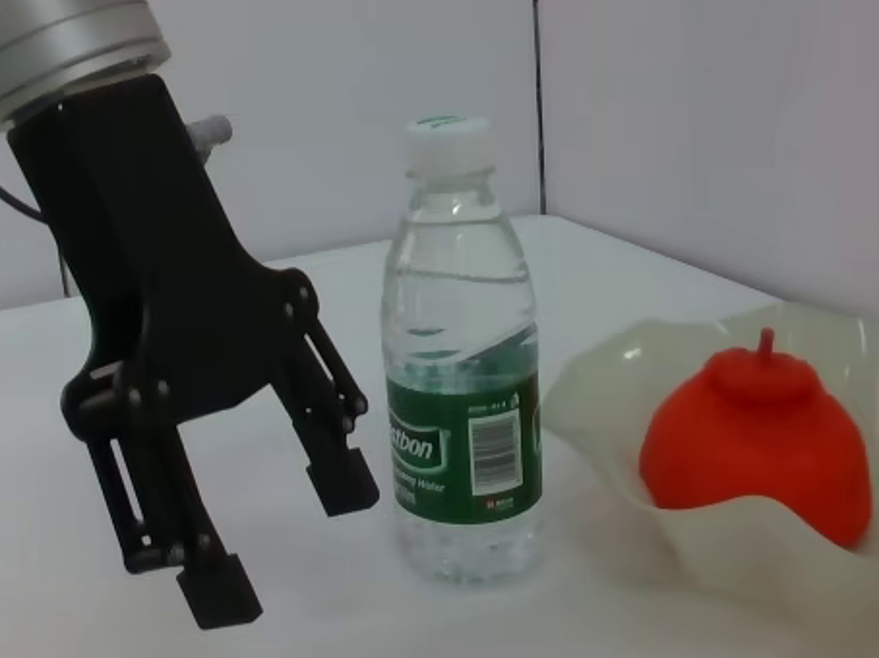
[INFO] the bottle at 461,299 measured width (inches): 2.3
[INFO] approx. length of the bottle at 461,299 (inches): 7.1
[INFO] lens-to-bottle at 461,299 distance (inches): 16.8
